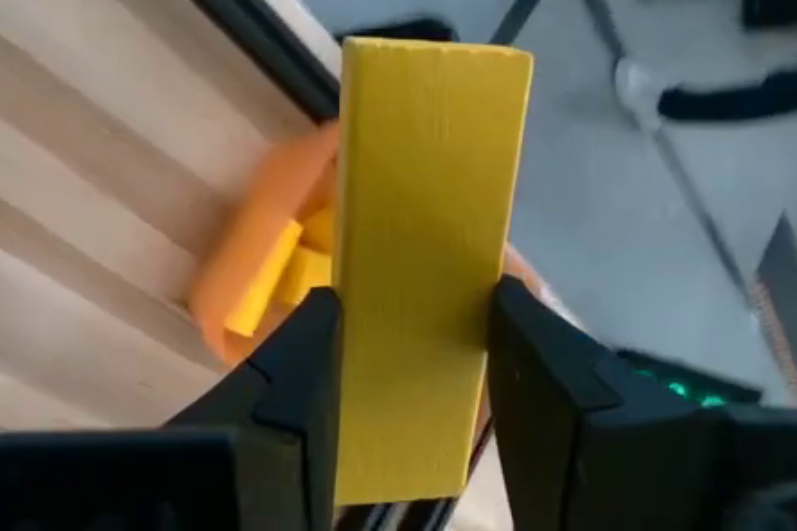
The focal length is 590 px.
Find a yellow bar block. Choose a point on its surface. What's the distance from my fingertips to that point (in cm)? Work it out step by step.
Where the fingertips would meet: pixel (406, 309), depth ≈ 10.9 cm
Yellow bar block: pixel (433, 115), depth ≈ 8.9 cm
Ahead = object depth − fingertip depth = 8.9 − 10.9 = -2.0 cm
Right of the fingertips ≈ 0.2 cm
Down from the fingertips ≈ -3.3 cm
Straight-line distance = √(ahead² + right² + down²) = √((-2.0)² + 0.2² + (-3.3)²) = 3.9 cm
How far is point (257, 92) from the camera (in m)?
0.310
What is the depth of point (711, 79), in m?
2.690
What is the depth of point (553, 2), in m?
1.959
